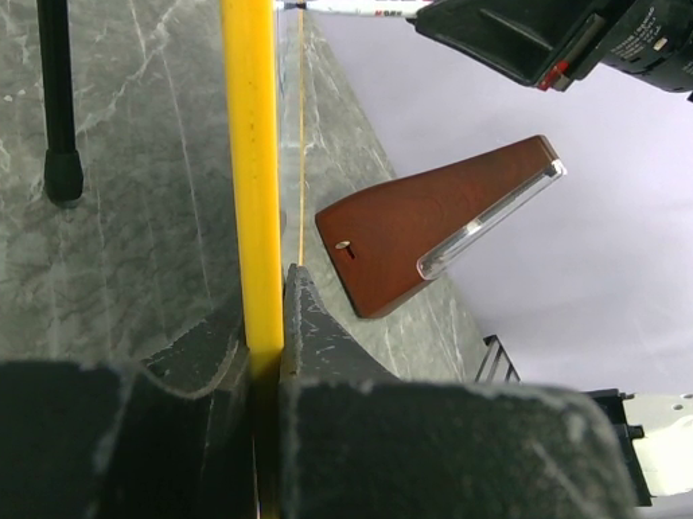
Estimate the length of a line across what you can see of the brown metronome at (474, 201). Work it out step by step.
Physical span ≈ 20.1 cm
Edge pixels: (337, 270), (559, 159)
Apparent span = √((559 − 337)² + (270 − 159)²) = 248 px
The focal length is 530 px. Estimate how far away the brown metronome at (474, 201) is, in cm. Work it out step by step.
Depth = focal length × physical span ÷ apparent span = 530 × 20.1 ÷ 248 = 43.0 cm
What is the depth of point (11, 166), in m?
0.262
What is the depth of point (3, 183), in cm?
25.4
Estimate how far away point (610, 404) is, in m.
0.434
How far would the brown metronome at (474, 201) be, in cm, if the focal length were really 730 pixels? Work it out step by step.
Depth = focal length × physical span ÷ apparent span = 730 × 20.1 ÷ 248 = 59.2 cm
